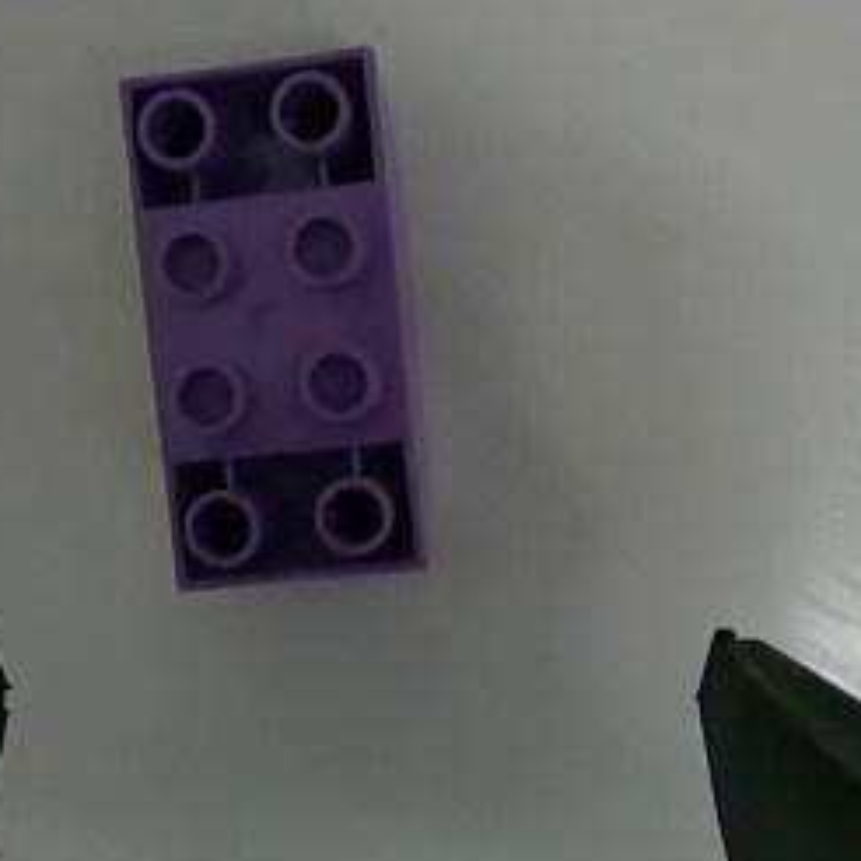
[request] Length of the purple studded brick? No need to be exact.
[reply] 6 centimetres
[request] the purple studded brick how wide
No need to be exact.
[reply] 3 centimetres
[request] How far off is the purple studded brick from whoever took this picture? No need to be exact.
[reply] 17 centimetres
